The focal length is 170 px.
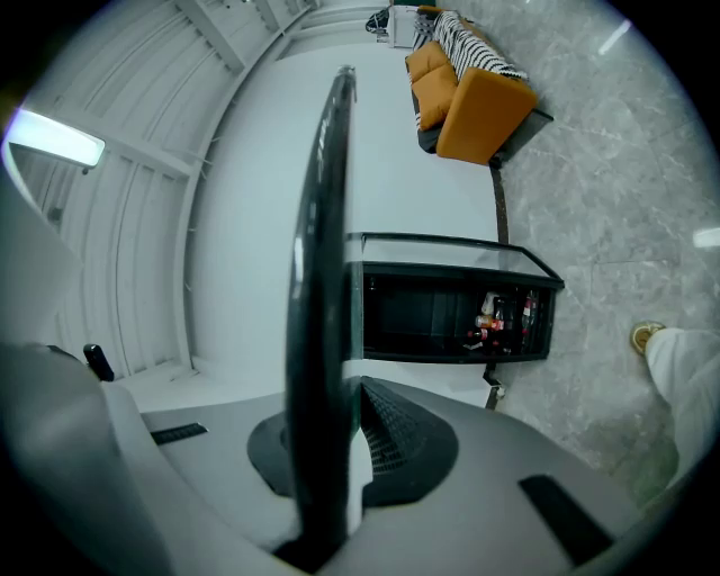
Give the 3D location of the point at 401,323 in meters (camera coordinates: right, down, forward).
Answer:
(0.233, 0.195, 0.950)

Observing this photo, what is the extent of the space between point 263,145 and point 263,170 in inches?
11.67

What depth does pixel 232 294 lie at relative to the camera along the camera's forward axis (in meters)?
1.22

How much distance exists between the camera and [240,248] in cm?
118.7

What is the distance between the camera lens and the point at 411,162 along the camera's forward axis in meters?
0.98

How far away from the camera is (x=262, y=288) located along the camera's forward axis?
1.18 meters

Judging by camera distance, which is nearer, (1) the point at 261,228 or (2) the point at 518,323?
(2) the point at 518,323

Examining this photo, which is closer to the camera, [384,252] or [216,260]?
[384,252]

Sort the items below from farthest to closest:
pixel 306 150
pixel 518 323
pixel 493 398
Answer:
pixel 306 150 > pixel 493 398 > pixel 518 323

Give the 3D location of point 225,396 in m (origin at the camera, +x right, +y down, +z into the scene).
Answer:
(-1.350, 1.072, 1.264)

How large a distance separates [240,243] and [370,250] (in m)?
1.07

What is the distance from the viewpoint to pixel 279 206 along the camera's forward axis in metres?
1.13

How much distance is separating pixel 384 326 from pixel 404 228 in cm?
61.4

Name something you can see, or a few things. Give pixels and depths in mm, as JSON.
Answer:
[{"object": "shelf", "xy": [422, 317], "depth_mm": 933}, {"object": "fridge", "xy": [450, 309], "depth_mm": 907}]

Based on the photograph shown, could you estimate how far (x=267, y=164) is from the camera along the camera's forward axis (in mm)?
1128

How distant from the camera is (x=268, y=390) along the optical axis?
1.21m

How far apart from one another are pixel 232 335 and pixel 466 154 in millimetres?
2294

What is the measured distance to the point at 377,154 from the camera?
3.318ft
